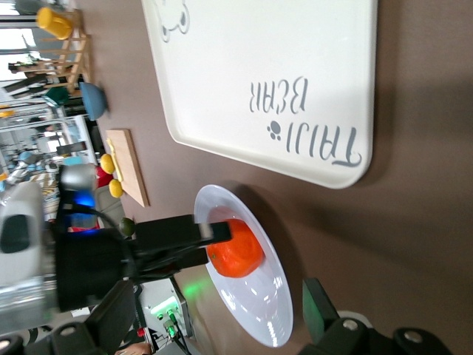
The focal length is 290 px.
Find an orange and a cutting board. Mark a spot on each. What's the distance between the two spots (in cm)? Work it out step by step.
Orange: pixel (235, 258), depth ≈ 33.6 cm
Cutting board: pixel (127, 160), depth ≈ 89.6 cm
Offset across the image ≈ 37.6 cm
Depth offset = 89.6 - 33.6 = 56.0 cm
Distance = √(offset across the image² + depth offset²) = √(37.6² + 56.0²) = 67.5 cm
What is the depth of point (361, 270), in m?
0.241
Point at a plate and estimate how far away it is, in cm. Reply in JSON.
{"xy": [256, 299], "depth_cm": 39.7}
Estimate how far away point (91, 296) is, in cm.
24.8
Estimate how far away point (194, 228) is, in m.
0.296
